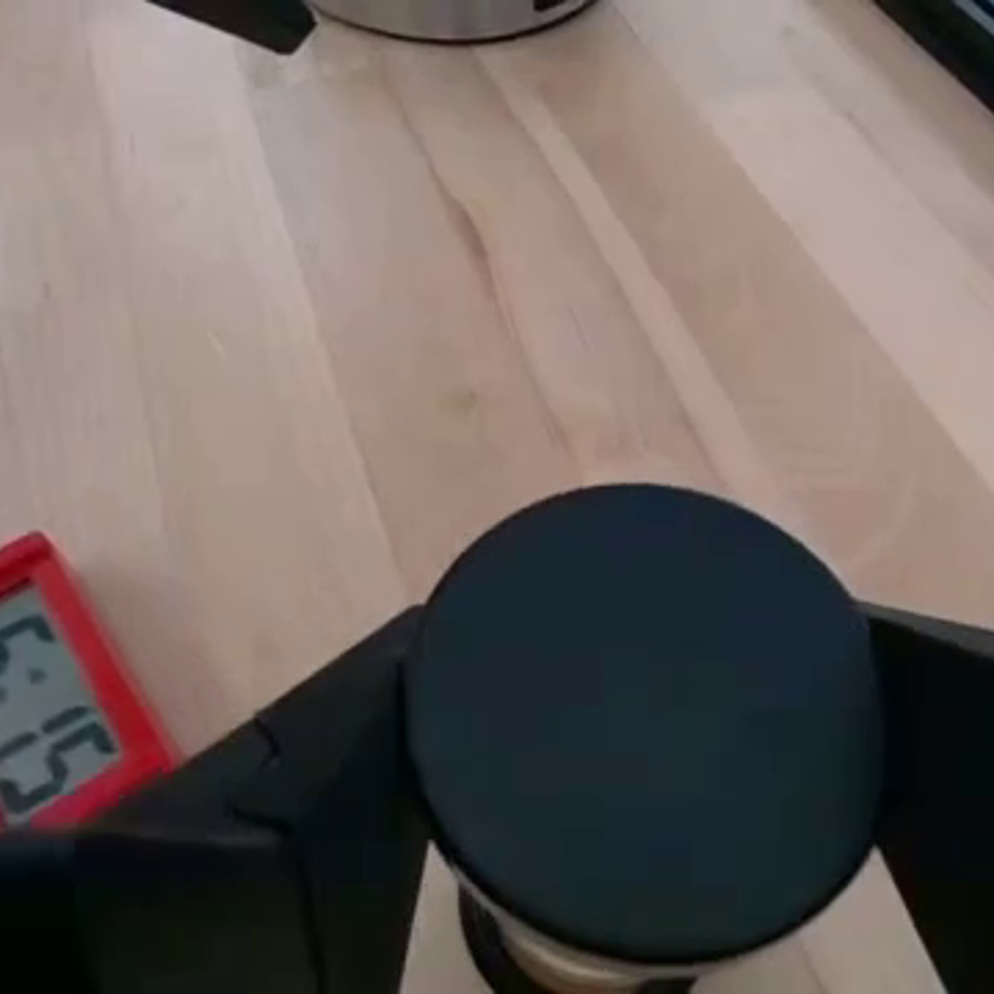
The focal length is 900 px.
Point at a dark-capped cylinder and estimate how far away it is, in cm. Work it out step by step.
Position in the image: (641, 702)
Edges: (407, 738), (882, 738)
Size in the image = 882 - 407 = 475 px
Physical size: about 4.3 cm
Distance from the camera = focal length * physical size / size in the image = 900 * 4.3 / 475 = 8.1 cm
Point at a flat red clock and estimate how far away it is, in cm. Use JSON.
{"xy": [26, 686], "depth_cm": 17.1}
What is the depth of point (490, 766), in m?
0.080
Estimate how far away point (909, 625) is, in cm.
8.8
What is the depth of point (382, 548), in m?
0.205
